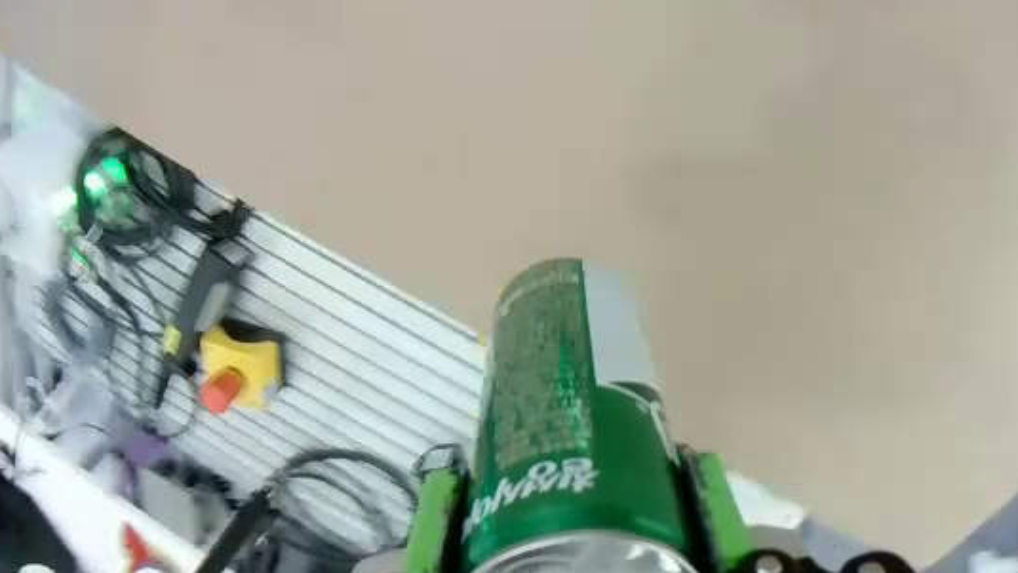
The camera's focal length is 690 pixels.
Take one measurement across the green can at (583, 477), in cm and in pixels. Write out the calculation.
Physical size ≈ 4.2 cm
Edges: (472, 465), (678, 489)
Apparent size = √((678 - 472)² + (489 - 465)²) = 207 px
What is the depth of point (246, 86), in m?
0.43
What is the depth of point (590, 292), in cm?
19.1
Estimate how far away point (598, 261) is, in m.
0.46
